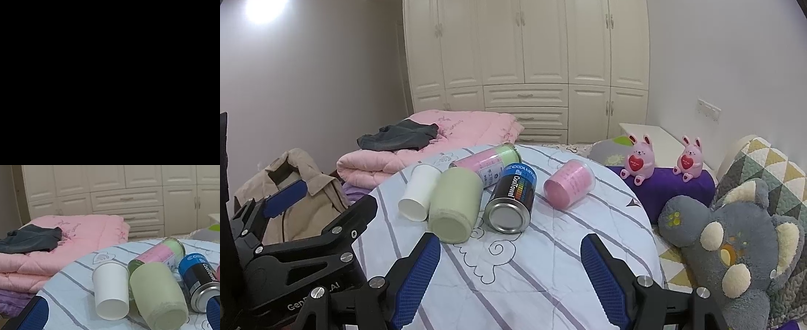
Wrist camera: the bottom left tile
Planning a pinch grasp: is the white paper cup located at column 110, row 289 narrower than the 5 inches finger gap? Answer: yes
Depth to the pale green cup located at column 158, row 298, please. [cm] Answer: It's 25.6 centimeters away.
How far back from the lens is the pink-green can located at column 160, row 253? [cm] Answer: Somewhere near 38.9 centimeters.
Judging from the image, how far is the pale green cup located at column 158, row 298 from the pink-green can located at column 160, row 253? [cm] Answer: About 14.6 centimeters apart.
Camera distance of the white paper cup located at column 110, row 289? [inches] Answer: The white paper cup located at column 110, row 289 sits about 11.8 inches away.
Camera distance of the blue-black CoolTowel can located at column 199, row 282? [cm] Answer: Roughly 28.3 centimeters.
